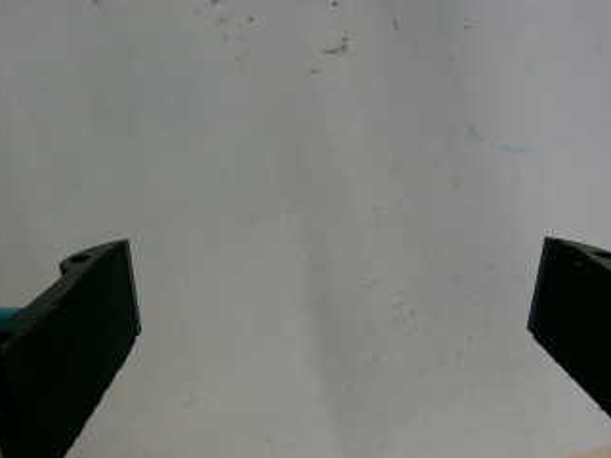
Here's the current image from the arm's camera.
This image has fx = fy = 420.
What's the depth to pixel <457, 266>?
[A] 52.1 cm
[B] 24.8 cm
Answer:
[B] 24.8 cm
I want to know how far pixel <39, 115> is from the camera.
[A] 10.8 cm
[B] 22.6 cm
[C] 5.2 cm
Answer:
[B] 22.6 cm
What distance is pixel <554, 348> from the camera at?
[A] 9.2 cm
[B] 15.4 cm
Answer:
[A] 9.2 cm
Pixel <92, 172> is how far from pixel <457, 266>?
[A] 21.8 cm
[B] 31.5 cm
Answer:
[A] 21.8 cm
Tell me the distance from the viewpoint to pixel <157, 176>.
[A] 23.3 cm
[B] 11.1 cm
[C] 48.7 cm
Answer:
[A] 23.3 cm
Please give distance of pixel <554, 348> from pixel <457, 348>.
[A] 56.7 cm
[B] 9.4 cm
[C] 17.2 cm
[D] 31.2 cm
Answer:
[C] 17.2 cm
